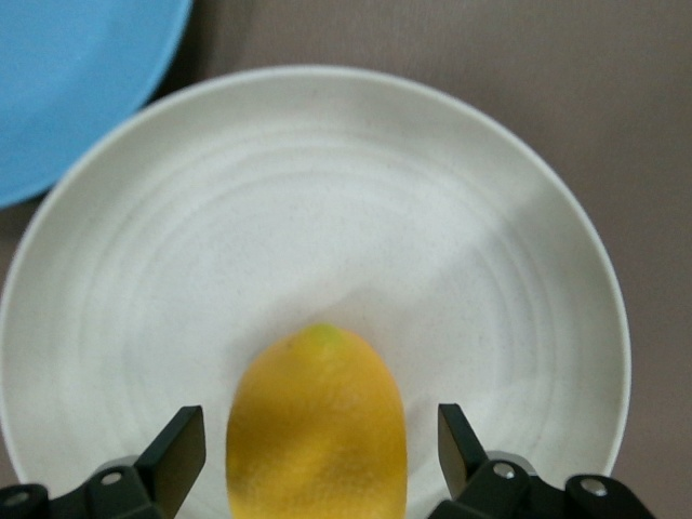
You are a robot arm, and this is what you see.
**The distance from the gripper fingertips to the lemon at (315, 426) is what (cm)? Digits only.**
3.7

